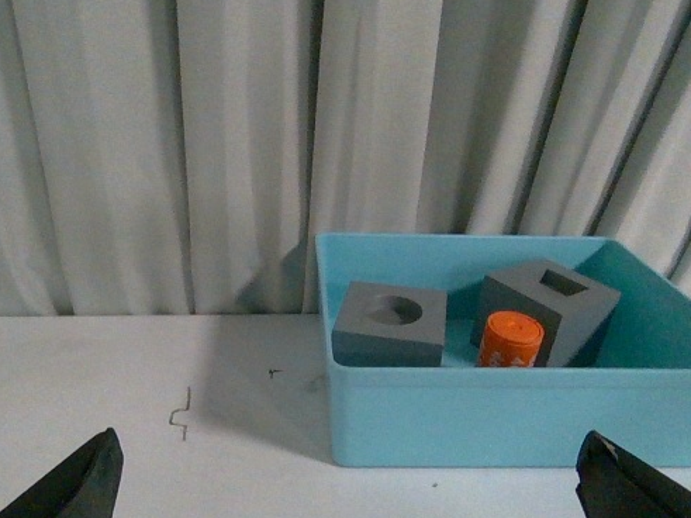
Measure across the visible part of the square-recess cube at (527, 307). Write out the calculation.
Physical size ≈ 12.1 cm
Opposite edges: (481, 291), (604, 334)
Size in pixels = √((604 - 481)² + (334 - 291)²) = 130 px
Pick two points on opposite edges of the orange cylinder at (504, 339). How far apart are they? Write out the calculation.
Physical size ≈ 4.6 cm
Opposite edges: (482, 339), (542, 339)
Size in pixels = 542 - 482 = 60 px
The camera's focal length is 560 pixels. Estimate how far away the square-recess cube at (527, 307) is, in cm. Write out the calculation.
Distance from the camera = focal length × physical size / size in pixels = 560 × 12.1 / 130 = 52.1 cm
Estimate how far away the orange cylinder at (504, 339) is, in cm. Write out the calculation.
Distance from the camera = focal length × physical size / size in pixels = 560 × 4.6 / 60 = 42.9 cm
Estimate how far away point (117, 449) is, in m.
0.101
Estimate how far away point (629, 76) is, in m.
0.499
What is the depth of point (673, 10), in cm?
47.5
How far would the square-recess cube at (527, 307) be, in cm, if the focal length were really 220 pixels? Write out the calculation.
Distance from the camera = focal length × physical size / size in pixels = 220 × 12.1 / 130 = 20.5 cm
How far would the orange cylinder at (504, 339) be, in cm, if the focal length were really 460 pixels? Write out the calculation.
Distance from the camera = focal length × physical size / size in pixels = 460 × 4.6 / 60 = 35.3 cm
